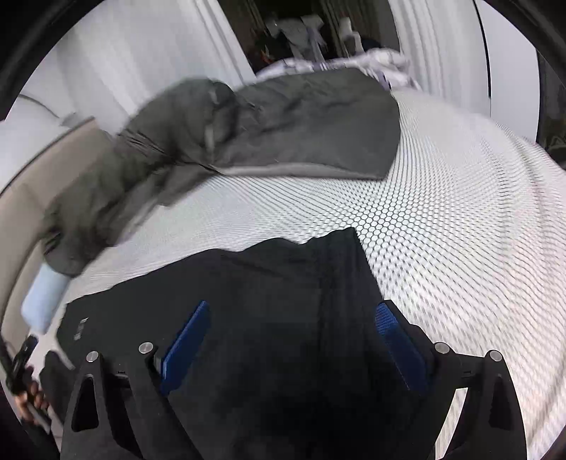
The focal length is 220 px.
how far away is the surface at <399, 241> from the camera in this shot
24.9 centimetres
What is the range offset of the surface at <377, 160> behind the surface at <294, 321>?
12.8 centimetres
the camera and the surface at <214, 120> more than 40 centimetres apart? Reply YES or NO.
YES
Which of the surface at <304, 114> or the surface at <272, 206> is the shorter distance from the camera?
The surface at <272, 206>
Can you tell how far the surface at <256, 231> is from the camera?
36.4 centimetres
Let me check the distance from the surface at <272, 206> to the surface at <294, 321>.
23.3 centimetres
